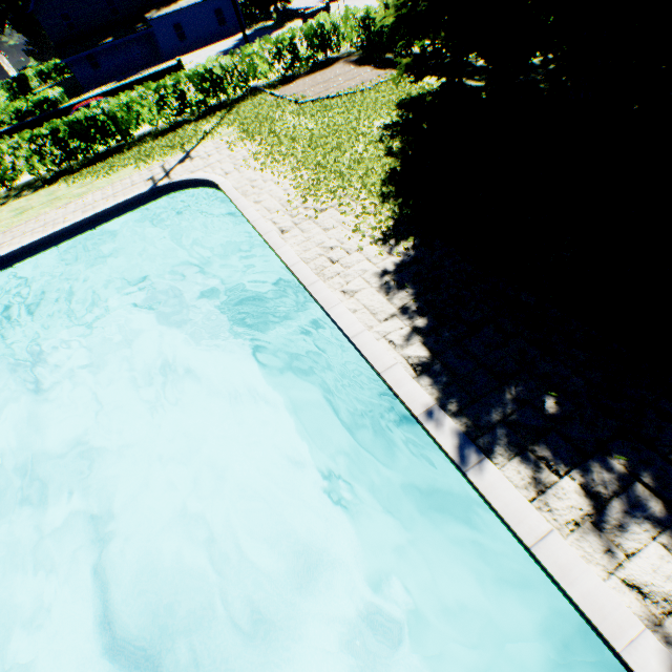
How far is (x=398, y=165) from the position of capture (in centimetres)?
878

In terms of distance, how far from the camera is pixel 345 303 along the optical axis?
5.95 meters

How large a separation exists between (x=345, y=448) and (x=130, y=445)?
17.9ft

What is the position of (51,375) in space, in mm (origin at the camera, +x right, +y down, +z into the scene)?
(-9397, 1303, 11117)

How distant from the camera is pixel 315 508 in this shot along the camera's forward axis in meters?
6.13

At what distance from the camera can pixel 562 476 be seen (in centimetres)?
353

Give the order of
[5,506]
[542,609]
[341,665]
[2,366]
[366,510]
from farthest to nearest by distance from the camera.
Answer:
[2,366] → [5,506] → [366,510] → [341,665] → [542,609]

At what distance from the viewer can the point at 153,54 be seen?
41.4 meters

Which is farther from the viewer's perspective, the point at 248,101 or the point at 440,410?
the point at 248,101

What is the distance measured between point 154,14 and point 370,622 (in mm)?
54560

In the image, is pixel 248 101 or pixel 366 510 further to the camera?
pixel 248 101

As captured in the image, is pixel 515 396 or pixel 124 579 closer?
pixel 515 396

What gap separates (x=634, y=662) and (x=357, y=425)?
4864mm

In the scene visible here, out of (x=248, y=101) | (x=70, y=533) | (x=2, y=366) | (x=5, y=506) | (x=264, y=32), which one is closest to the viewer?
(x=70, y=533)

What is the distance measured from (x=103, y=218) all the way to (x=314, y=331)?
9.03 m

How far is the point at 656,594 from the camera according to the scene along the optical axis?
2.83 meters

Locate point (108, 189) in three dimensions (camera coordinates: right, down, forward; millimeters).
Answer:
(-8875, -5718, 13117)

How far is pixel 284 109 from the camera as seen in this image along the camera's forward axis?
14586mm

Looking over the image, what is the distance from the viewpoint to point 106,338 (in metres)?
11.8

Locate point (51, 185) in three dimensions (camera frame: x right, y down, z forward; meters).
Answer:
(-12.94, -6.87, 15.31)

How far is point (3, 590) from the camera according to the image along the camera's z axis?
21.6 ft

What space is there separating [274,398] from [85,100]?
33205 millimetres

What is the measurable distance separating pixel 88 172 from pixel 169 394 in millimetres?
12676
